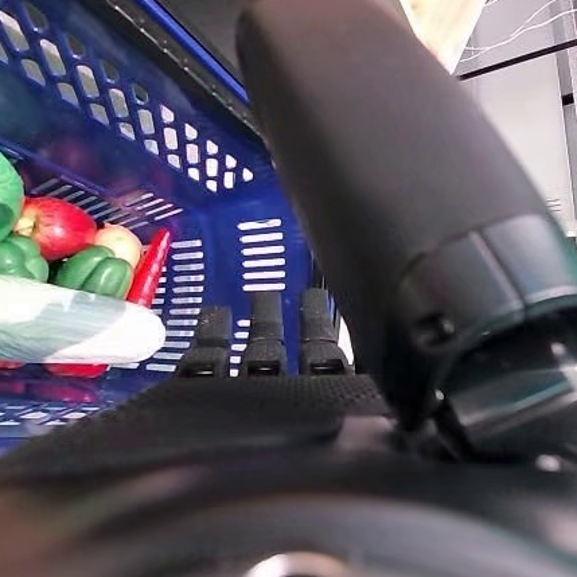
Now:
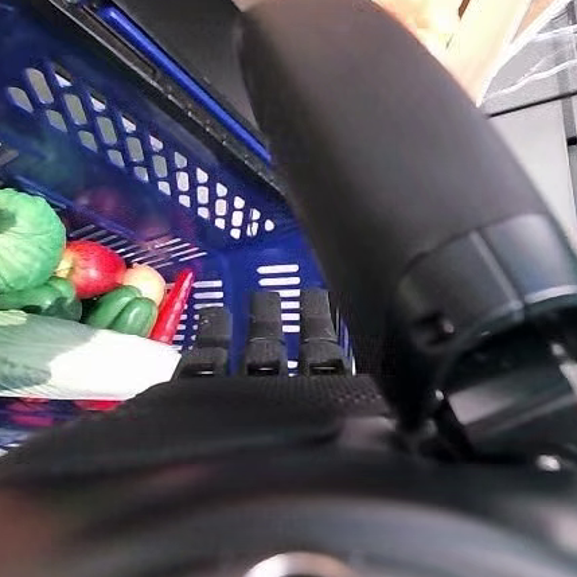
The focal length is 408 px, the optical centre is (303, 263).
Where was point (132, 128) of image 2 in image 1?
[80, 55]
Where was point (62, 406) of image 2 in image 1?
[33, 371]
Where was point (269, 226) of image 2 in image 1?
[247, 176]
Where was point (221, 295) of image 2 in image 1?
[201, 255]
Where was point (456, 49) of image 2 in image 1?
out of view
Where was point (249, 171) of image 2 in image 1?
[220, 108]
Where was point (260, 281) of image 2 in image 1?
[241, 239]
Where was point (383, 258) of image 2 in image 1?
on the gripper
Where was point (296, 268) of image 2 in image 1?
[279, 222]
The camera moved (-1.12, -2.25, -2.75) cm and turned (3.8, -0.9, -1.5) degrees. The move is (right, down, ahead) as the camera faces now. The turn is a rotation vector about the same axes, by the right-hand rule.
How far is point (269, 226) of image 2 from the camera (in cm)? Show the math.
Same point in image 1: (247, 176)
Lens distortion: small
Corrected for the turn = (247, 176) rotated by (-3.8, 0.9, 1.5) degrees = (256, 203)
Parallax in y = 203 - 226 = -23 px
Pixels from centre = 203 - 263 = -60 px
Depth = (focal length * move down - pixels from centre * move ahead) / parallax = (408 * (-2.25) - (-60) * (-2.75)) / (-23) = (-918 - 165) / (-23) = -1083 / (-23) = 47.1 cm
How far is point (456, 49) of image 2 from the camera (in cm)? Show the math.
Same point in image 1: out of view, so can't triangulate
Depth by eye: about 41.9 cm
